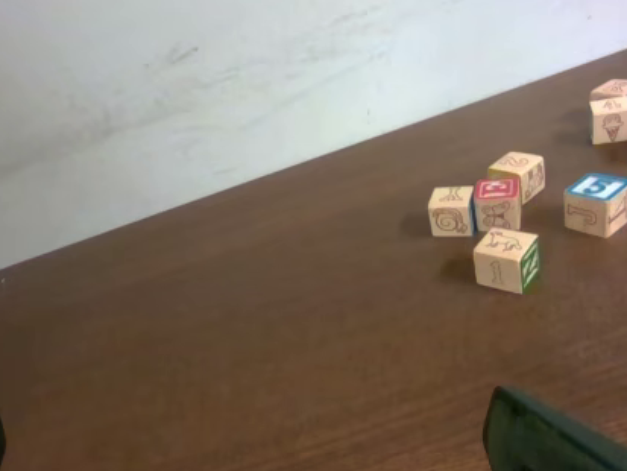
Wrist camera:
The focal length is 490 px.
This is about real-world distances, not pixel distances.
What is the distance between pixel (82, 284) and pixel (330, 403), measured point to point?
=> Roughly 34 centimeters in a straight line.
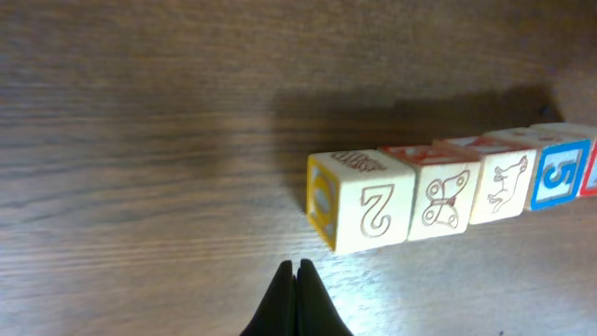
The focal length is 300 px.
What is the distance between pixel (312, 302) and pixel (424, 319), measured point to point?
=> Roughly 15 centimeters in a straight line.
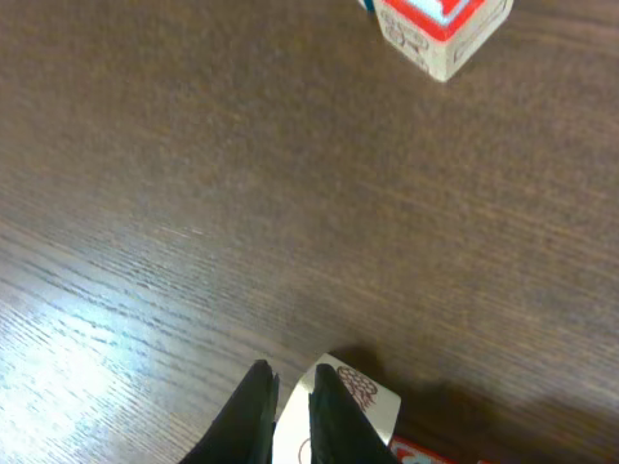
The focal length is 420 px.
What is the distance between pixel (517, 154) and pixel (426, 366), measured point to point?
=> Roughly 8 centimeters in a straight line.
